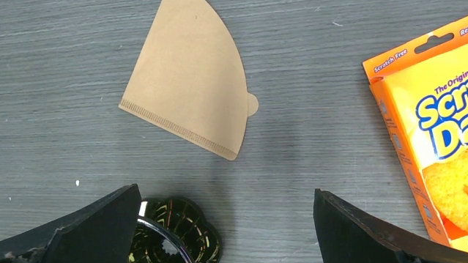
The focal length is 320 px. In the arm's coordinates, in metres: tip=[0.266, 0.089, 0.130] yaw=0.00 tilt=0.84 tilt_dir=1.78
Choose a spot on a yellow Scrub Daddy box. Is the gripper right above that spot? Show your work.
Yellow Scrub Daddy box: at (455, 91)
Where the gripper would land: (257, 170)
Error right in the picture ≈ 0.128 m
Error up in the picture ≈ 0.057 m
Picture right, in the arm's axes = (cos(yaw), sin(yaw)) = (cos(0.00), sin(0.00)) = (1.000, 0.000)
Picture up, in the arm's axes = (-sin(yaw), cos(yaw)) = (0.000, 1.000)
Move = error right · picture right + error up · picture up = 0.128 · (1.000, 0.000) + 0.057 · (0.000, 1.000) = (0.128, 0.057) m
New position = tip + move = (0.266, 0.089) + (0.128, 0.057) = (0.394, 0.146) m
Length of the move = √(0.128² + 0.057²) = 0.140 m
Lined up (within 0.02 m)? 0.140 ≥ 0.02, so no
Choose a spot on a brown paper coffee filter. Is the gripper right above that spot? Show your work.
Brown paper coffee filter: at (186, 91)
Where the gripper would land: (257, 170)
Error right in the picture ≈ -0.062 m
Error up in the picture ≈ 0.066 m
Picture right, in the arm's axes = (cos(yaw), sin(yaw)) = (cos(0.00), sin(0.00)) = (1.000, 0.000)
Picture up, in the arm's axes = (-sin(yaw), cos(yaw)) = (0.000, 1.000)
Move = error right · picture right + error up · picture up = -0.062 · (1.000, 0.000) + 0.066 · (0.000, 1.000) = (-0.062, 0.066) m
New position = tip + move = (0.266, 0.089) + (-0.062, 0.066) = (0.204, 0.155) m
Length of the move = √((-0.062)² + 0.066²) = 0.091 m
Lined up (within 0.02 m)? 0.091 ≥ 0.02, so no
